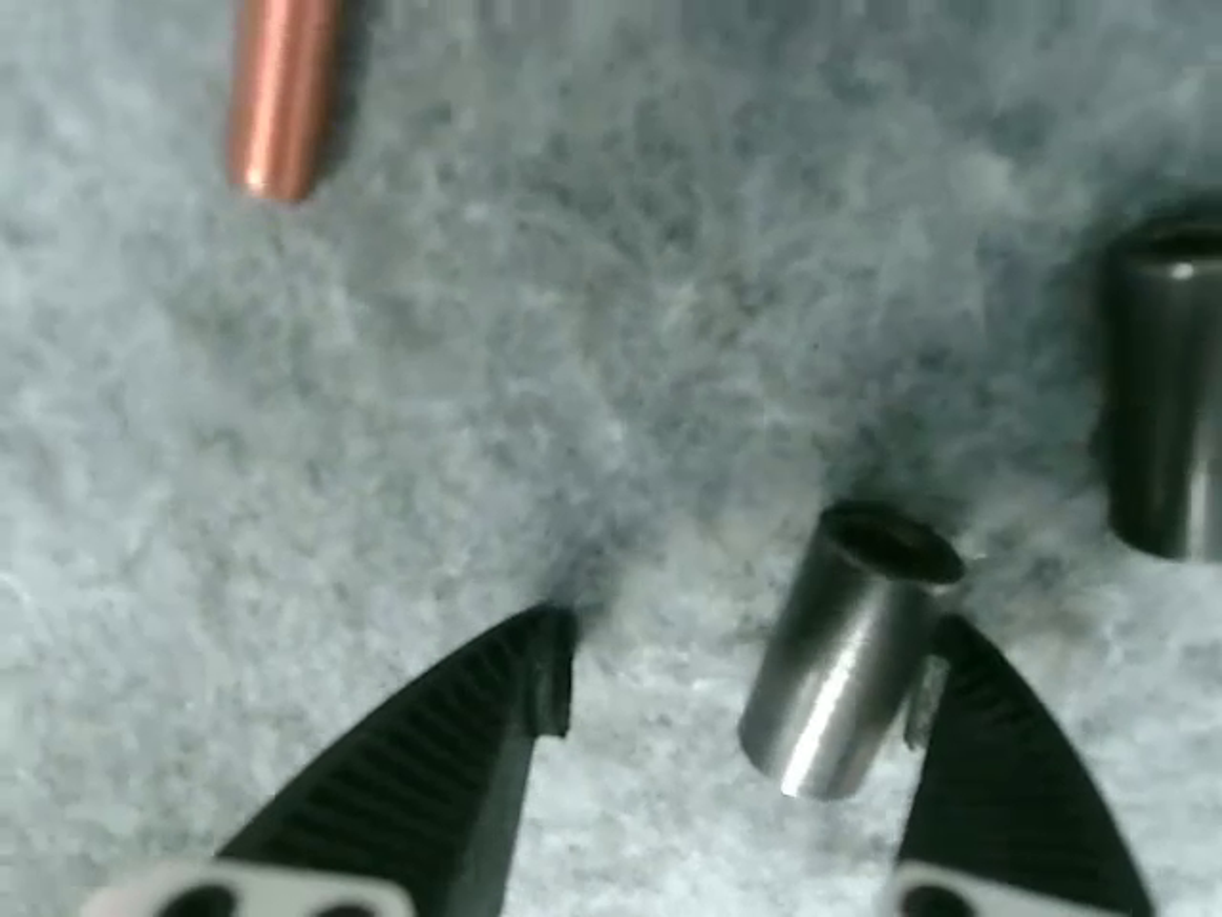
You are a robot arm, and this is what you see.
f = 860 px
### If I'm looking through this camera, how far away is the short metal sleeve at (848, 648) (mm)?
97 mm.

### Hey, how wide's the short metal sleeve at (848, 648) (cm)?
2 cm.

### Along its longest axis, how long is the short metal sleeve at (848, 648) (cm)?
4 cm.

